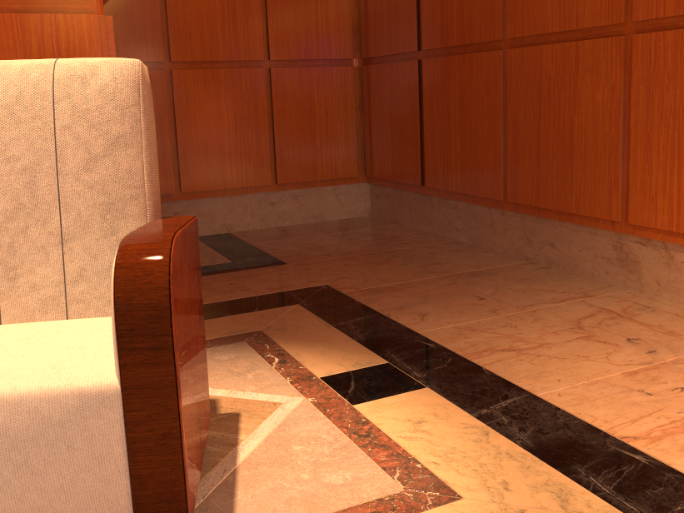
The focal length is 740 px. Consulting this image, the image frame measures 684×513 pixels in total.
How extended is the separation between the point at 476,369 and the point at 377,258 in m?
1.64

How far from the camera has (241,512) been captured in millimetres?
1584

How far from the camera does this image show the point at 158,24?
4366 mm

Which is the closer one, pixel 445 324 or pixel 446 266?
pixel 445 324

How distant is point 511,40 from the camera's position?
11.5ft

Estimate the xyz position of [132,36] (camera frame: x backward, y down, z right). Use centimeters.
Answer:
(-432, -129, -123)

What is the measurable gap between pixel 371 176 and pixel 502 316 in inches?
94.2

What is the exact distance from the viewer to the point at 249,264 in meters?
3.89

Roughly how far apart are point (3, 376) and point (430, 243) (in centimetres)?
303

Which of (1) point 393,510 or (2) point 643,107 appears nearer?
(1) point 393,510

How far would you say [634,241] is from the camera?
3.03 meters

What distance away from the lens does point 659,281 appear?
2.93 m

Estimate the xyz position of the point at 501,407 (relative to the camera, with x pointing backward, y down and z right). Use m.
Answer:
(-2.02, 0.41, 0.43)

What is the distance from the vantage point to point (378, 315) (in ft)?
9.51

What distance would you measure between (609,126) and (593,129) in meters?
0.09

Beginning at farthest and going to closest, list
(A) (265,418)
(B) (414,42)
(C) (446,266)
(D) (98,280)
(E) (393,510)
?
1. (B) (414,42)
2. (C) (446,266)
3. (A) (265,418)
4. (D) (98,280)
5. (E) (393,510)

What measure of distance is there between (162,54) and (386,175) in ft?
5.19

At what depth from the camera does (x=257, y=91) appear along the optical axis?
15.4 feet

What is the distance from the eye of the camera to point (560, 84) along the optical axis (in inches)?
127

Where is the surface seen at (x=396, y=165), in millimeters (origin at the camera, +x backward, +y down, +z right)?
(-4697, -585, 347)

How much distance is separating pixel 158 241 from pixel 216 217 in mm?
3389

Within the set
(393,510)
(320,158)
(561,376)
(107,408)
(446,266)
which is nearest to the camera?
(107,408)
